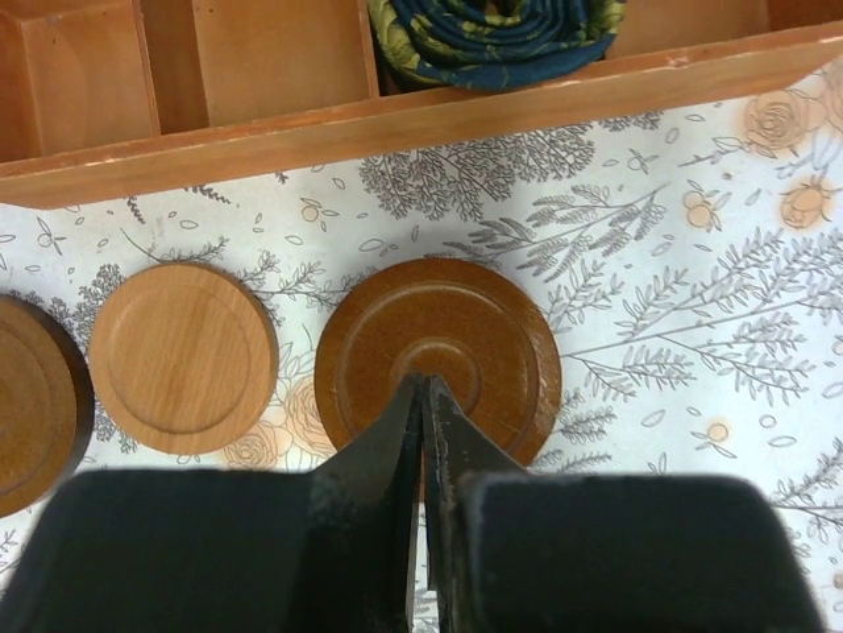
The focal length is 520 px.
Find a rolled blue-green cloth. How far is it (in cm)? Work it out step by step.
Pixel: (494, 32)
Opposite edges: (377, 45), (610, 45)
Span in pixels = 610 − 377 = 233 px
Actual span ≈ 7.9 cm
Depth = focal length × actual span ÷ span in pixels = 520 × 7.9 ÷ 233 = 17.6 cm
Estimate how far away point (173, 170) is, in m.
0.21
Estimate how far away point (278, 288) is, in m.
0.24
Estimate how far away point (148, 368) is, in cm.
23.9
